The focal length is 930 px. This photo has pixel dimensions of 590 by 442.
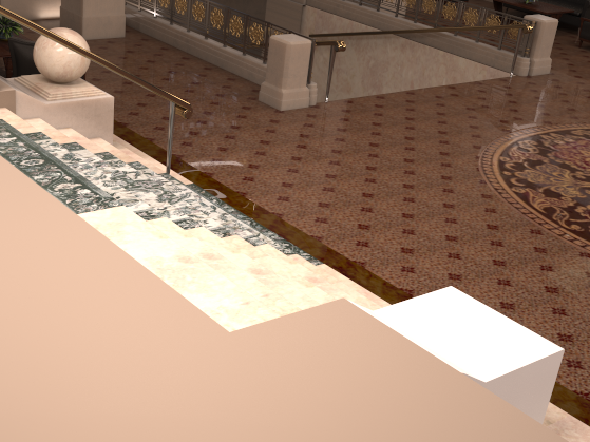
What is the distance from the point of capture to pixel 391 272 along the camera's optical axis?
24.9ft

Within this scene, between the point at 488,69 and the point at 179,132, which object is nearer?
the point at 179,132

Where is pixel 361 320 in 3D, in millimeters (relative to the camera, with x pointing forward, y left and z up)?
(4793, -341, -513)

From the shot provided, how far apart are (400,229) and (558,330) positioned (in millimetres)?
1891

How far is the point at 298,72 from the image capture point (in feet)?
37.0

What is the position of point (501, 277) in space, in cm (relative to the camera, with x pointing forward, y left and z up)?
(774, -170, -47)

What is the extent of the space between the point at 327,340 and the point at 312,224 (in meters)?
3.78

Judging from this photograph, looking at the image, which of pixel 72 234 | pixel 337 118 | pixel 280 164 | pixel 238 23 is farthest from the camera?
pixel 238 23

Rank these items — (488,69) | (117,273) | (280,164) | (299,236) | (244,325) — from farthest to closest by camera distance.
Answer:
(488,69), (280,164), (299,236), (117,273), (244,325)

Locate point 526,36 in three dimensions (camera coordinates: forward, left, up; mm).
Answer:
(14191, -3404, 2713)

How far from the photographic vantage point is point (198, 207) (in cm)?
720

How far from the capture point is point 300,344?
4.49 metres

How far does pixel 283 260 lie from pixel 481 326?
176 cm

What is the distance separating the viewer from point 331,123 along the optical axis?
11067 millimetres

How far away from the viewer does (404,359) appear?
4.49m

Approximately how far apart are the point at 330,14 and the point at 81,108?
9653mm

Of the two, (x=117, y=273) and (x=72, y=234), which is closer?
(x=117, y=273)

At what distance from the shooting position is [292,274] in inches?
238

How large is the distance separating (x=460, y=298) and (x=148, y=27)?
31.9 feet

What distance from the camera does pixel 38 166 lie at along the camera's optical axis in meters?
6.21

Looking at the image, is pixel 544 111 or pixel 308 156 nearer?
pixel 308 156

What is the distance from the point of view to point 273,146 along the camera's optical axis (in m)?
10.1

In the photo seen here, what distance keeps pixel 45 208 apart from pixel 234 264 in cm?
121
